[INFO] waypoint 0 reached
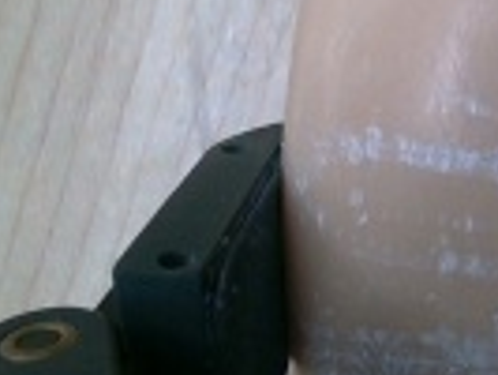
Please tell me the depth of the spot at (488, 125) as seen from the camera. 7.1 cm
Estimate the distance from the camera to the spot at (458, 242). 7.5 cm
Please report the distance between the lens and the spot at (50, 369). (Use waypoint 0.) 7.1 cm
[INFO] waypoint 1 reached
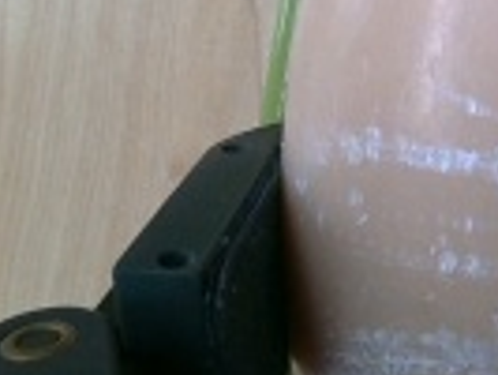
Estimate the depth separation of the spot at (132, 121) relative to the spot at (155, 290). 10.8 cm
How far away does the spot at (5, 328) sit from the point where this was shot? 7.9 cm
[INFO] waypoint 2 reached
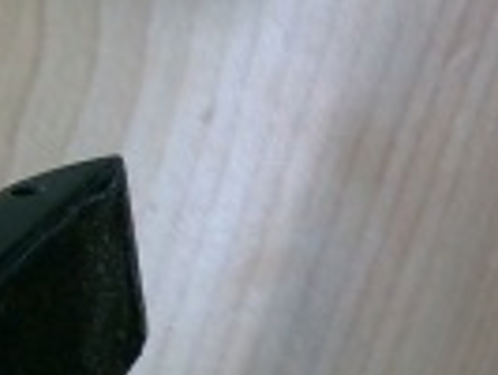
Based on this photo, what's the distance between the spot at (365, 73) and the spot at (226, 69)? 2.4 cm
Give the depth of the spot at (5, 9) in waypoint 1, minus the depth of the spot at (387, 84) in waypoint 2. 5.6 cm
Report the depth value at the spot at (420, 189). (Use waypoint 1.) 7.5 cm
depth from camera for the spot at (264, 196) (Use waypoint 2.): 14.7 cm
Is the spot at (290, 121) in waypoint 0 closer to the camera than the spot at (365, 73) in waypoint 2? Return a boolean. True
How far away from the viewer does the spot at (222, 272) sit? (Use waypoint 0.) 7.5 cm
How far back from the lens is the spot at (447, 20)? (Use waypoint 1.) 7.3 cm
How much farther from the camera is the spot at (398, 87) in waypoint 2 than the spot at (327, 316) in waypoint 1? 5.1 cm
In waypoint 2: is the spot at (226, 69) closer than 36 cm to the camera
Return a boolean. True
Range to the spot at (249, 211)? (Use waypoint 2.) 14.9 cm
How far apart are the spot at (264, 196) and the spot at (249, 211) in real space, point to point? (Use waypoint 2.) 0.4 cm
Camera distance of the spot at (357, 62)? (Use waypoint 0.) 7.7 cm
